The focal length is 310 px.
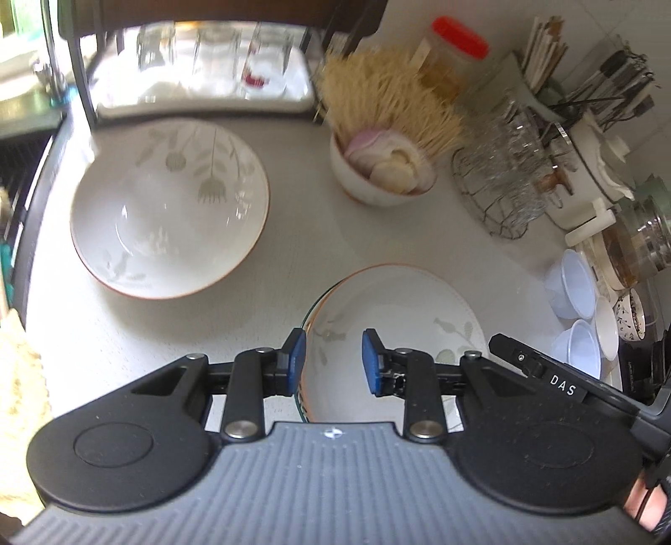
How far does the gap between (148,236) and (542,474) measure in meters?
0.295

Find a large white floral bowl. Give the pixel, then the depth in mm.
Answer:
(167, 209), 259 mm

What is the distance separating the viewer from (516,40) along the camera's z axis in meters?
0.369

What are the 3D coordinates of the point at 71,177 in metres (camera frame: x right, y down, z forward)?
(-0.273, -0.088, 0.231)

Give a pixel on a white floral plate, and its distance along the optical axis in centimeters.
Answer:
(399, 310), 28.8 centimeters

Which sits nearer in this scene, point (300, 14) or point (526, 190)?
point (300, 14)

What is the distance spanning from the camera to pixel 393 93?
0.875 ft

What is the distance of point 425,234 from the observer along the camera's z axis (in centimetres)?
35.6

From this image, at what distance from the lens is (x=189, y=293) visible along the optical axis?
0.689ft

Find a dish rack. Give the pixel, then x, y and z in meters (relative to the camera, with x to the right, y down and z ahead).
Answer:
(201, 67), at (-0.164, -0.239, 0.308)

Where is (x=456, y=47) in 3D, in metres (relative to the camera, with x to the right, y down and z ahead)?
(0.164, -0.293, 0.331)

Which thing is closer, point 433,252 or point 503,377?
point 503,377

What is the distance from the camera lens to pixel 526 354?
195 mm

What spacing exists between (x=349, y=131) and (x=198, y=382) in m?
0.253

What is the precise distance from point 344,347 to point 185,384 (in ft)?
0.647

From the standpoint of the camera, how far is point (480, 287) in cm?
35.7

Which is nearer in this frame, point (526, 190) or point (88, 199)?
point (88, 199)

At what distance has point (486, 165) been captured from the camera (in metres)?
0.342

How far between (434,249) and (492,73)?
13.32 inches

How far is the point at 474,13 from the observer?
33.6 cm
